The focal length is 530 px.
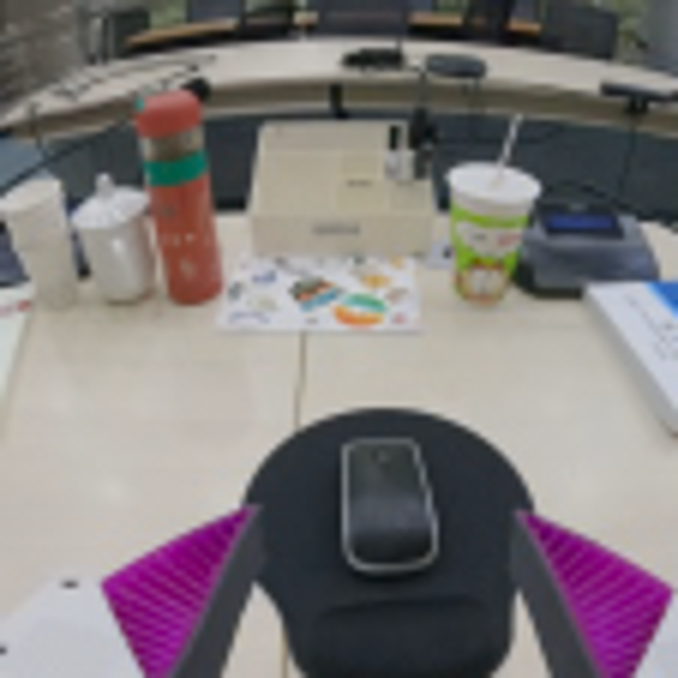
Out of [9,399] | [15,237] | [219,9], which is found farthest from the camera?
[219,9]

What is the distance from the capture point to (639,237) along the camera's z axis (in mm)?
585

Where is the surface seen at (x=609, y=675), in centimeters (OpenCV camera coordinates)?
(4.9, 6.5, 7.4)

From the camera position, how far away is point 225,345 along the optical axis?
511mm

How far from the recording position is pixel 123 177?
2.095 m

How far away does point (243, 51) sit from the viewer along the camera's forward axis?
2.008m

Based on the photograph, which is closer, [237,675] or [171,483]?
[237,675]

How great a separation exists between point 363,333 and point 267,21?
2.567m

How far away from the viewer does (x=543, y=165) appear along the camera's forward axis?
200.9 cm

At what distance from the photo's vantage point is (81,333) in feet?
1.746

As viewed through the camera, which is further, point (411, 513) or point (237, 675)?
point (411, 513)

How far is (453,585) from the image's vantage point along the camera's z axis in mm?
310

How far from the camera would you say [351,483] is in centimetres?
35.2

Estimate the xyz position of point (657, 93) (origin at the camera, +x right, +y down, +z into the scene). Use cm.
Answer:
(108.8, -85.6, 142.9)

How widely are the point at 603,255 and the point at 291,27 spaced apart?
8.378 feet

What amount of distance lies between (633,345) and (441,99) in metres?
1.305

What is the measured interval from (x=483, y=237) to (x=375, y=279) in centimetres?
14.7

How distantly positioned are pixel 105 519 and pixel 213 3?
4424mm

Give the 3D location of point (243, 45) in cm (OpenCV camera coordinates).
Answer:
(-48.6, -139.2, 220.2)

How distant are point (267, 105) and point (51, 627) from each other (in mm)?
1705

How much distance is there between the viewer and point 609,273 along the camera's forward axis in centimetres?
55.6

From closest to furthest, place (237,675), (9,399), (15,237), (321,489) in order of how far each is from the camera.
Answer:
(237,675), (321,489), (9,399), (15,237)

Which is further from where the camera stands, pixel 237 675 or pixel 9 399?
pixel 9 399
